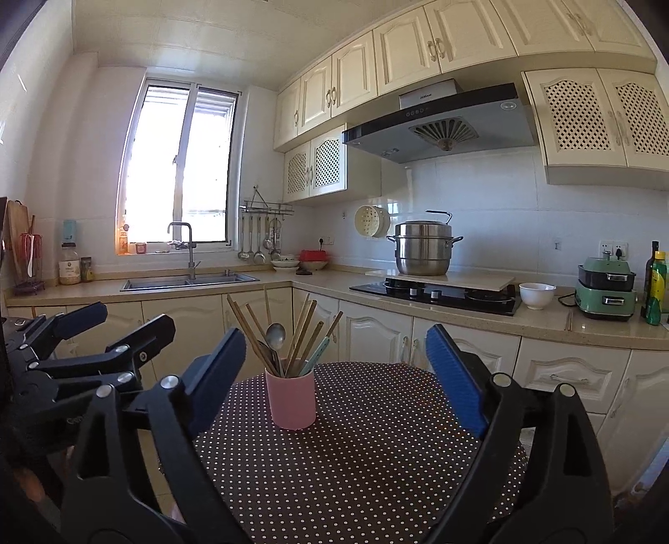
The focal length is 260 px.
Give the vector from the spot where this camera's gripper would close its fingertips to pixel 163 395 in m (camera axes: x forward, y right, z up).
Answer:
(-0.069, -0.056, -0.007)

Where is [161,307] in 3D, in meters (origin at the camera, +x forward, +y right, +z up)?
(1.016, -0.834, -0.233)

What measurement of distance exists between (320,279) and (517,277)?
1.125 m

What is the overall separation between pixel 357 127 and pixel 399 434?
1260mm

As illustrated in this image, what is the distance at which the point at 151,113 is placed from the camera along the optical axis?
1.383 metres

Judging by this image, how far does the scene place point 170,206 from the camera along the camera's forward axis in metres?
1.580

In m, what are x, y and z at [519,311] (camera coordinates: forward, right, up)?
(0.731, 0.646, -0.188)

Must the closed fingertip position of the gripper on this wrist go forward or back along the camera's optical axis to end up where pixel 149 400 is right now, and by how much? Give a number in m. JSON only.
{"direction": "back", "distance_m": 0.072}

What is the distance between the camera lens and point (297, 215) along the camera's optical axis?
2183 millimetres

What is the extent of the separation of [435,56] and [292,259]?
166.5cm

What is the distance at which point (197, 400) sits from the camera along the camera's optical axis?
0.211 ft

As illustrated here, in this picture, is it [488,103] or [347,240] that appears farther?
[347,240]

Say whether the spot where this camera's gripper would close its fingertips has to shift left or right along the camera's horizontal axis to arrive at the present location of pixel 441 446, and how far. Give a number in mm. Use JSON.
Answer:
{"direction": "right", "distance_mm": 168}

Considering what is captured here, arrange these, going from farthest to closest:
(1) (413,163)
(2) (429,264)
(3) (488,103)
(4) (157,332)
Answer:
(1) (413,163)
(2) (429,264)
(3) (488,103)
(4) (157,332)

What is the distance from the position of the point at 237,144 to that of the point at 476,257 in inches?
74.86

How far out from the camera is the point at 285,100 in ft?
6.066

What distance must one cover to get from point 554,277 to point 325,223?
175.5cm

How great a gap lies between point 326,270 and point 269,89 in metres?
1.690

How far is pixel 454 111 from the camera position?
32.47 inches

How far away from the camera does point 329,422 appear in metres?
0.397

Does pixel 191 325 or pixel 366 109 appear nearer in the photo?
pixel 191 325

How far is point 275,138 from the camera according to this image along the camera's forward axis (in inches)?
77.45

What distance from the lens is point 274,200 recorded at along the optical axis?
2.047 meters

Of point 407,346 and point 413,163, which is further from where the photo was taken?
point 413,163

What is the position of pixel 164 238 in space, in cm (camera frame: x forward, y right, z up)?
(156.6, -123.0, 14.2)

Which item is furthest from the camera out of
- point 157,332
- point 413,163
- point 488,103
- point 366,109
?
point 413,163

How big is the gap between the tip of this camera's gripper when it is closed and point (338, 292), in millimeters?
1100
